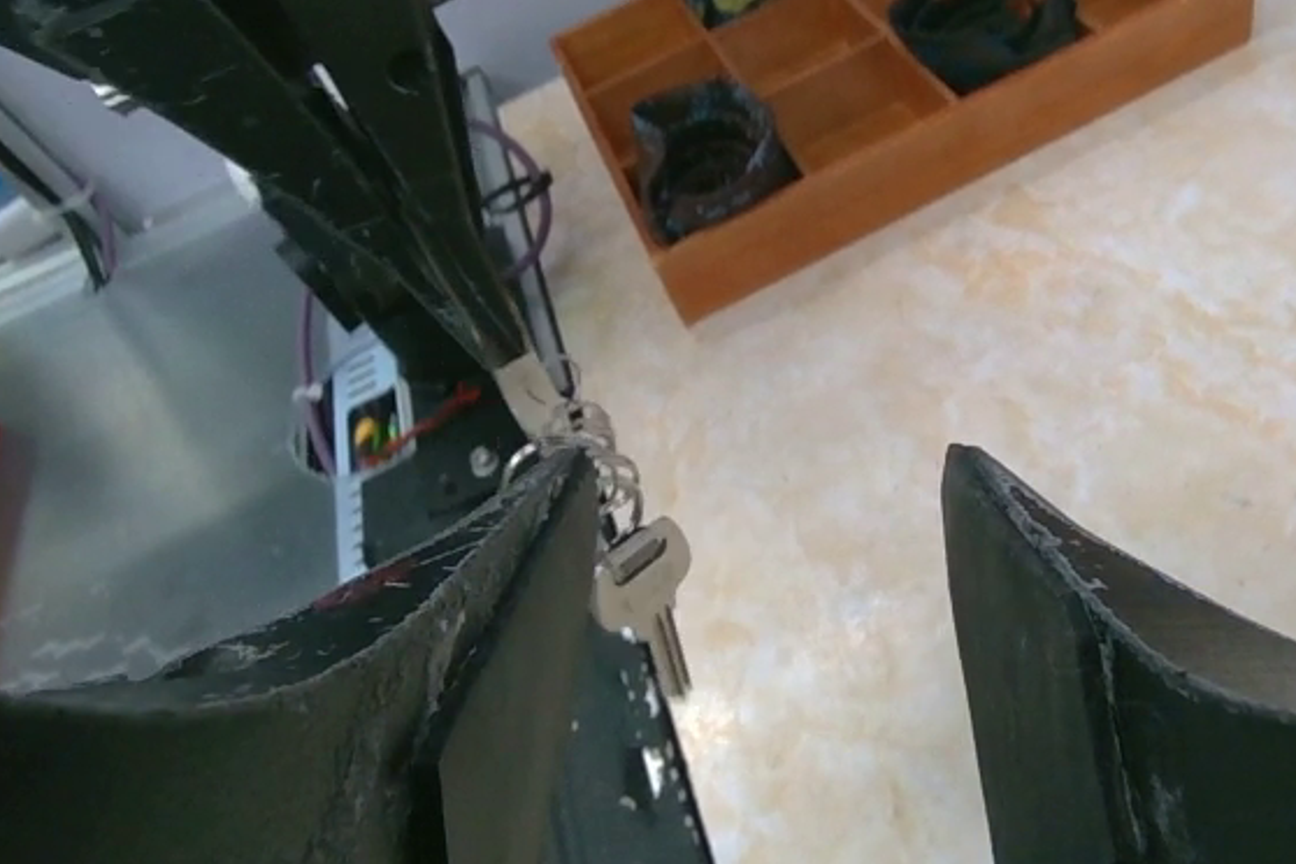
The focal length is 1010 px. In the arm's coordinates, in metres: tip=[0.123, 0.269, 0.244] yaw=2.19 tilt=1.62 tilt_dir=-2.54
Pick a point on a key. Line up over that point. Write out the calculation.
Key: at (642, 570)
Going straight down, the gripper lands: below the image
Offset right in the image ≈ -0.046 m
Offset up in the image ≈ 0.024 m
Image right, in the arm's axes = (cos(yaw), sin(yaw)) = (cos(2.19), sin(2.19)) = (-0.580, 0.814)
Image up, in the arm's axes = (-sin(yaw), cos(yaw)) = (-0.814, -0.580)
Move = offset right × image right + offset up × image up = -0.046 × (-0.580, 0.814) + 0.024 × (-0.814, -0.580) = (0.007, -0.051) m
New position = tip + move = (0.123, 0.269) + (0.007, -0.051) = (0.130, 0.218) m
Length of the move = √(0.007² + (-0.051)²) = 0.051 m
Lined up already (within 0.02 m)? 0.051 ≥ 0.02, so no
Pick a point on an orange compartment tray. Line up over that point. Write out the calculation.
Orange compartment tray: at (888, 140)
Going straight down, the gripper lands: below the image
Offset right in the image ≈ 0.005 m
Offset up in the image ≈ 0.323 m
Image right, in the arm's axes = (cos(yaw), sin(yaw)) = (cos(2.19), sin(2.19)) = (-0.580, 0.814)
Image up, in the arm's axes = (-sin(yaw), cos(yaw)) = (-0.814, -0.580)
Move = offset right × image right + offset up × image up = 0.005 × (-0.580, 0.814) + 0.323 × (-0.814, -0.580) = (-0.266, -0.183) m
New position = tip + move = (0.123, 0.269) + (-0.266, -0.183) = (-0.143, 0.086) m
Length of the move = √((-0.266)² + (-0.183)²) = 0.323 m
Lined up already (within 0.02 m)? 0.323 ≥ 0.02, so no
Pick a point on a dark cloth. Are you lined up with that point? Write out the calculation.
Dark cloth: at (983, 10)
Going straight down, the gripper lands: below the image
Offset right in the image ≈ 0.065 m
Offset up in the image ≈ 0.408 m
Image right, in the arm's axes = (cos(yaw), sin(yaw)) = (cos(2.19), sin(2.19)) = (-0.580, 0.814)
Image up, in the arm's axes = (-sin(yaw), cos(yaw)) = (-0.814, -0.580)
Move = offset right × image right + offset up × image up = 0.065 × (-0.580, 0.814) + 0.408 × (-0.814, -0.580) = (-0.370, -0.184) m
New position = tip + move = (0.123, 0.269) + (-0.370, -0.184) = (-0.247, 0.085) m
Length of the move = √((-0.370)² + (-0.184)²) = 0.413 m
Lined up (within 0.02 m)? 0.413 ≥ 0.02, so no
